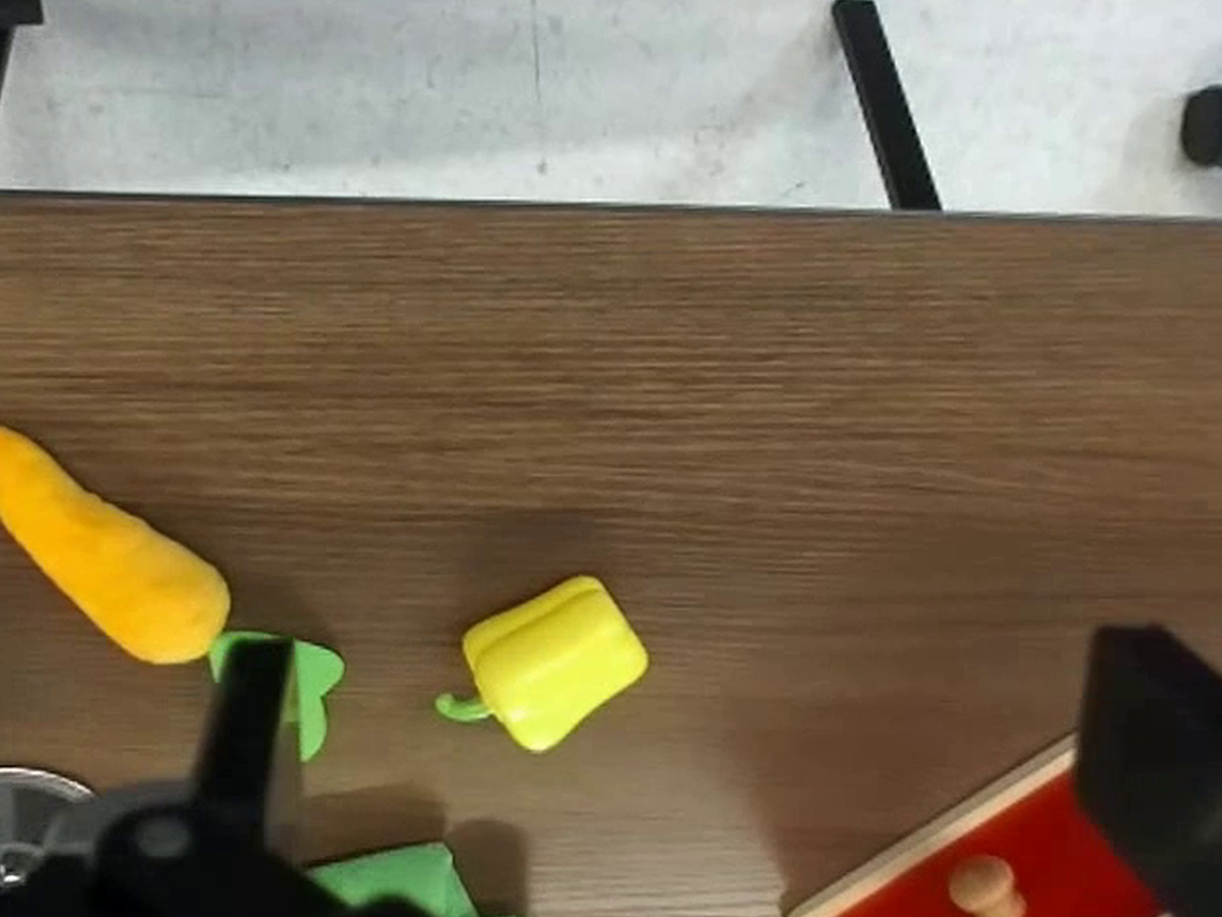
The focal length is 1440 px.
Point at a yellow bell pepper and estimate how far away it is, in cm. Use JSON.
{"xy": [555, 662], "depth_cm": 50.2}
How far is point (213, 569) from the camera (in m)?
0.508
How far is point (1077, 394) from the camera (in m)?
0.512
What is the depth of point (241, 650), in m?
0.147
